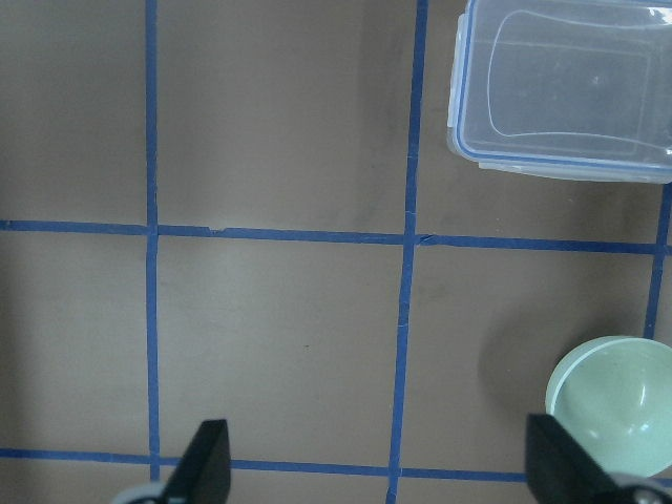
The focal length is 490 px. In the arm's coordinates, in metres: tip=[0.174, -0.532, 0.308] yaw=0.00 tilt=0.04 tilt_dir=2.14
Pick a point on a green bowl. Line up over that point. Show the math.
Green bowl: at (614, 407)
Going straight down, the gripper lands at: (358, 286)
Gap right in the image ≈ 0.250 m
Gap up in the image ≈ -0.127 m
Image right, in the arm's axes = (cos(yaw), sin(yaw)) = (cos(0.00), sin(0.00)) = (1.000, 0.000)
Image up, in the arm's axes = (-sin(yaw), cos(yaw)) = (0.000, 1.000)
Move = gap right × image right + gap up × image up = 0.250 × (1.000, 0.000) + (-0.127) × (0.000, 1.000) = (0.250, -0.127) m
Goal = tip + move = (0.174, -0.532) + (0.250, -0.127) = (0.424, -0.659) m
Distance to move = √(0.250² + (-0.127)²) = 0.280 m
Lined up to begin with (within 0.02 m)? 0.280 ≥ 0.02, so no
